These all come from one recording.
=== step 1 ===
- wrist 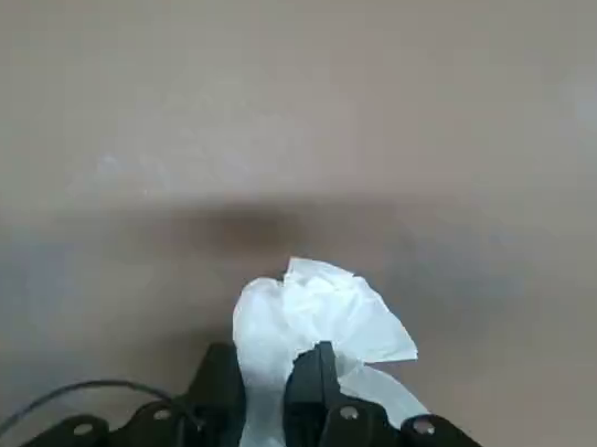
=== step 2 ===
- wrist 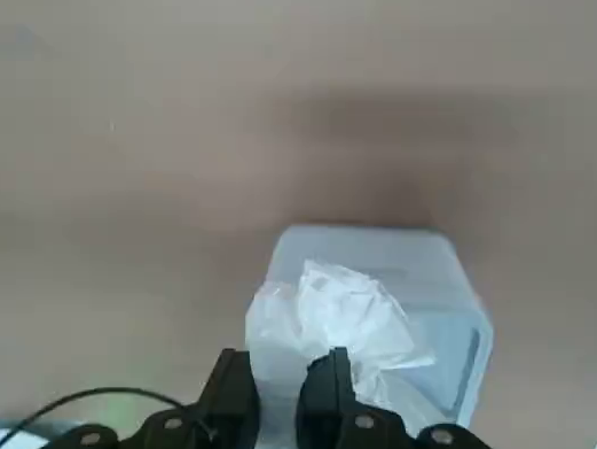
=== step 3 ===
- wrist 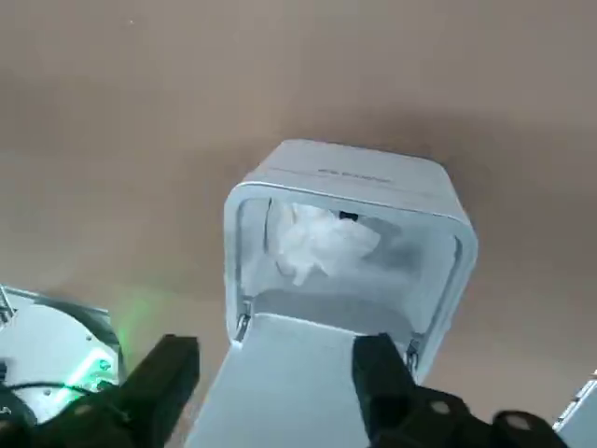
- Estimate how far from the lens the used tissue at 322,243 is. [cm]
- 29.0cm.
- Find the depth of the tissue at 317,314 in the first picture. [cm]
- 15.3cm.
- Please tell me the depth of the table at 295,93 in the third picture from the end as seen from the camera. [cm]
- 21.4cm.
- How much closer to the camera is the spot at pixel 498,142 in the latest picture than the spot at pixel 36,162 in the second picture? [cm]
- 8.9cm.
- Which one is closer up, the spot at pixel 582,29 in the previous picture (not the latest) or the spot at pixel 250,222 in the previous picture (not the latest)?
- The spot at pixel 582,29 in the previous picture (not the latest).
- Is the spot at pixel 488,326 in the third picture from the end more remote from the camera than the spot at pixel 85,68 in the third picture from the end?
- Yes.
